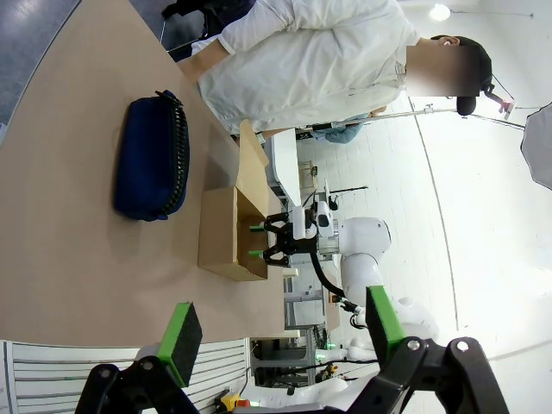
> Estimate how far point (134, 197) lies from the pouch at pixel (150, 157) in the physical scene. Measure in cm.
8.0 centimetres.
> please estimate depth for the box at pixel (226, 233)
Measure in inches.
26.4 inches.
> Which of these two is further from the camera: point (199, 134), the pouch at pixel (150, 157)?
Point (199, 134).
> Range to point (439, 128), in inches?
168.0 inches.
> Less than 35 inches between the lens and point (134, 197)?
Yep.
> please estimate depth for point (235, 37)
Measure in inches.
27.9 inches.
